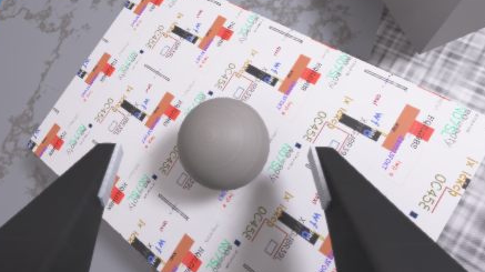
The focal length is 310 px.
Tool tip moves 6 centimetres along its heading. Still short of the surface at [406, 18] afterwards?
Yes
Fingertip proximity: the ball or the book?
Between the ball and the book, the closer to the fingers is the ball.
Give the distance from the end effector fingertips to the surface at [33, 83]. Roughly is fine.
The Euclidean distance from the gripper fingertips to the surface at [33, 83] is 19 centimetres.
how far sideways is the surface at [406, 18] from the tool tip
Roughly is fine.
In the left-right direction, the surface at [406, 18] is displaced from the claw by 10 centimetres right.
